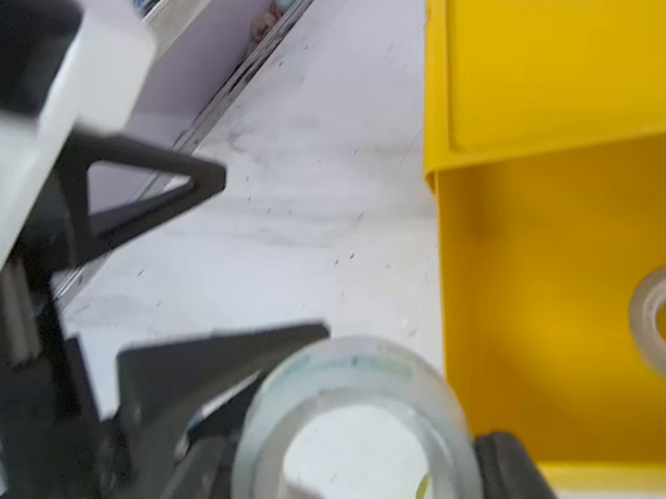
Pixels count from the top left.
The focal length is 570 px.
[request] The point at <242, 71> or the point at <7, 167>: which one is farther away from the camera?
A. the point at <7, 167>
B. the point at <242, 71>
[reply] B.
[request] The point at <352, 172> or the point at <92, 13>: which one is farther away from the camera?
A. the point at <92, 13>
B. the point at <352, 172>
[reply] B.
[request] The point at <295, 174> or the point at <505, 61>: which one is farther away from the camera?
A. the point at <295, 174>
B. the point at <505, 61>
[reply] A.
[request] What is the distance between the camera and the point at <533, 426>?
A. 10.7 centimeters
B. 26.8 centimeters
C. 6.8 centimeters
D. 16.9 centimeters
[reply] B.
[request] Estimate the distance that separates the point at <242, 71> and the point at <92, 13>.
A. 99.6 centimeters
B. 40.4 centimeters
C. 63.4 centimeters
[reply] C.
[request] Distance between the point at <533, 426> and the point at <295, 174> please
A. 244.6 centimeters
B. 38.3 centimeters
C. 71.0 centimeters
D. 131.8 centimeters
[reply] B.
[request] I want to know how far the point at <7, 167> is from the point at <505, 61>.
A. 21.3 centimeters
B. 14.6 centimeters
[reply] A.
